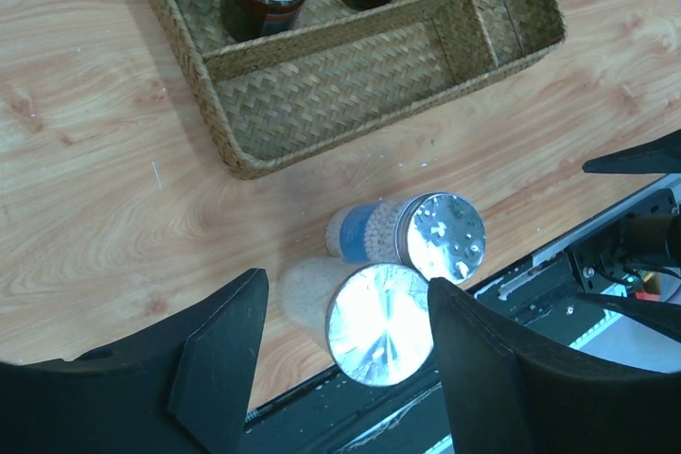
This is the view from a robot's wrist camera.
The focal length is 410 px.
> How far are the tips of the gripper jaws from the woven tray at (x=297, y=90)? Tell me briefly.
The Euclidean distance from the gripper fingertips to the woven tray at (x=297, y=90) is 0.261m.
> What is the fingertip distance to the white-lidded jar at (x=358, y=305)? Tell me briefly.
The distance from the fingertips to the white-lidded jar at (x=358, y=305) is 0.072m.
